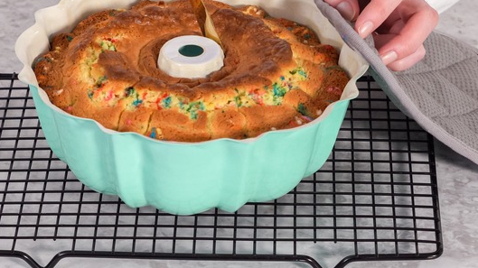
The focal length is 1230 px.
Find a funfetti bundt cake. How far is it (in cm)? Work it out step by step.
Pixel: (202, 105)
Edges: (34, 67), (346, 78)
Size in pixels = √((346 − 34)² + (78 − 67)²) = 312 px
Real size ≈ 22.8 cm
Depth = focal length × real size / size in pixels = 1230 × 22.8 / 312 = 89.9 cm
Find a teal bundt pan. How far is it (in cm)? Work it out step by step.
Pixel: (175, 160)
Edges: (21, 78), (338, 130)
Size in pixels = √((338 − 21)² + (130 − 78)²) = 321 px
Real size ≈ 22.5 cm
Depth = focal length × real size / size in pixels = 1230 × 22.5 / 321 = 86.2 cm
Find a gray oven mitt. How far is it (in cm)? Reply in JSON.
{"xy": [441, 89], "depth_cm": 98.4}
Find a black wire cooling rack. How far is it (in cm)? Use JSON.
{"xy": [101, 226], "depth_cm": 86.8}
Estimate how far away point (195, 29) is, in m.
0.957
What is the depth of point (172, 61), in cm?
89.7
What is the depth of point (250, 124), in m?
0.864
